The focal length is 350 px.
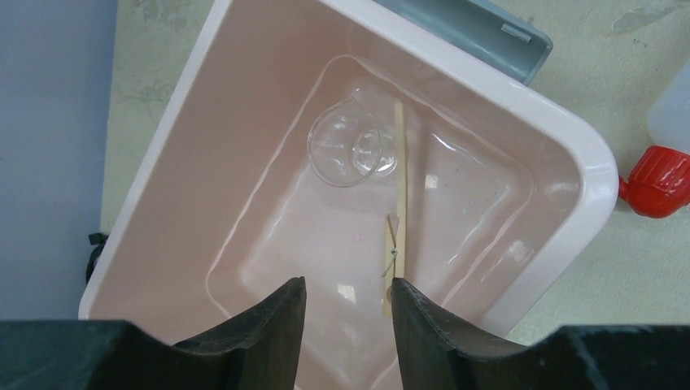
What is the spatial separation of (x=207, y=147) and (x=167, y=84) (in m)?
0.229

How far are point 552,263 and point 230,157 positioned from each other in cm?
21.8

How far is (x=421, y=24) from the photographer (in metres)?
0.162

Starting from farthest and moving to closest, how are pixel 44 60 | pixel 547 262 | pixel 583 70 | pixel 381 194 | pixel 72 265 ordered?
pixel 72 265
pixel 44 60
pixel 381 194
pixel 583 70
pixel 547 262

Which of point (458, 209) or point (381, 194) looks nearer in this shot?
point (458, 209)

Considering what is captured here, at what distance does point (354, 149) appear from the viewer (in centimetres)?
31.8

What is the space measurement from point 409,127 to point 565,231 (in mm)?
185

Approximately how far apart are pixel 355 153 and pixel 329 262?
0.105 m

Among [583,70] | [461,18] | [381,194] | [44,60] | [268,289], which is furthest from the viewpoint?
[44,60]

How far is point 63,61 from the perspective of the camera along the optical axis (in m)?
0.414

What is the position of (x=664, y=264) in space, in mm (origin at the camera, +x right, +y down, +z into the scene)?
(209, 44, 233)

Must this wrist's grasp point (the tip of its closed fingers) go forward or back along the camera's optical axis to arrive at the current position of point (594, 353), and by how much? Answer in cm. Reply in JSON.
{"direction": "back", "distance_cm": 11.4}

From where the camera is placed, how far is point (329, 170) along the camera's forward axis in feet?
1.079

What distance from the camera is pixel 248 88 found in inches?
9.17

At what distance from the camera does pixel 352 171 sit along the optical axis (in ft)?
1.049

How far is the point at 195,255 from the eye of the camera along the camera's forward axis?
0.994 ft

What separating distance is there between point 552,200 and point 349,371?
26.1cm

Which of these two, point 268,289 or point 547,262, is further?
point 268,289

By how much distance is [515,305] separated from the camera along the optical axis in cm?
13.8

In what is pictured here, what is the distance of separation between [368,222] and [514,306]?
18.6cm

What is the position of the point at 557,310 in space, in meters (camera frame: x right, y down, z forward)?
(0.153, 0.083, 0.259)

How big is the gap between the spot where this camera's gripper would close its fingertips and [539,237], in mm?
80

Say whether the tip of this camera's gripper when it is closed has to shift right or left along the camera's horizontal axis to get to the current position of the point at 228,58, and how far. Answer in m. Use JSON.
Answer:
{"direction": "left", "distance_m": 0.070}

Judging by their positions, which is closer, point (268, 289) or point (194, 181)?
point (194, 181)

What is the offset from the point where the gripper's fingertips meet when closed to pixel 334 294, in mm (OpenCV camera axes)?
(-13, 54, 186)

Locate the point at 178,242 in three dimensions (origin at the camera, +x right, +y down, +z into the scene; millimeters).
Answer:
(-136, 34, 277)

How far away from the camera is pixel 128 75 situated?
0.434m
